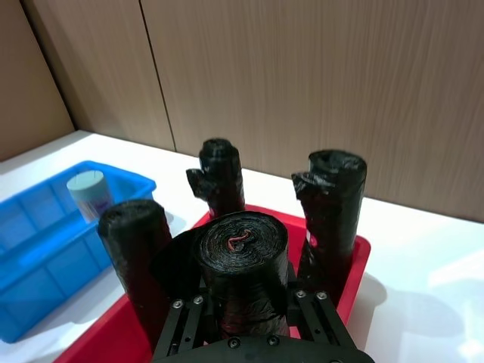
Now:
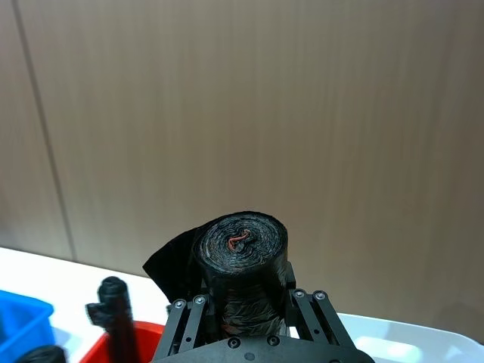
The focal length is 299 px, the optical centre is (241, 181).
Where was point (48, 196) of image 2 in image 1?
[146, 76]
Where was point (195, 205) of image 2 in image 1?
[318, 70]
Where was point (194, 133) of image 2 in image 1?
out of view
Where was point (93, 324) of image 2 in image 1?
[196, 196]
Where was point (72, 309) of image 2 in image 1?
[173, 191]
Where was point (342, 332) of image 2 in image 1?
on the gripper
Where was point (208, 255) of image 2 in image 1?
on the gripper
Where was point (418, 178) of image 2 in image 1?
out of view
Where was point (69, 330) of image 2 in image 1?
[172, 212]
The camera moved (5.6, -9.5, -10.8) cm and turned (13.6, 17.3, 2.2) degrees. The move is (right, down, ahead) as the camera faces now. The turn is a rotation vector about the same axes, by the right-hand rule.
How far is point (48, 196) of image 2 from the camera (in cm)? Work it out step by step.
In image 1: (146, 76)
Lens distortion: small
With the camera's turn undone = (146, 76) rotated by (-13.6, -17.3, -2.2) degrees = (38, 147)
Disparity in y = 147 - 196 = -49 px
Pixels from centre = 147 - 181 = -34 px
Depth = (focal length * move down - pixels from centre * move ahead) / disparity = (299 * (-9.5) - (-34) * (-10.8)) / (-49) = (-2840.5 - 367.2) / (-49) = -3207.7 / (-49) = 65.5 cm
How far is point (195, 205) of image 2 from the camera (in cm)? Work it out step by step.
In image 1: (318, 70)
Lens distortion: small
With the camera's turn undone = (318, 70) rotated by (-13.6, -17.3, -2.2) degrees = (221, 147)
Disparity in y = 147 - 205 = -58 px
Pixels from centre = 147 - 181 = -34 px
Depth = (focal length * move down - pixels from centre * move ahead) / disparity = (299 * (-9.5) - (-34) * (-10.8)) / (-58) = (-2840.5 - 367.2) / (-58) = -3207.7 / (-58) = 55.3 cm
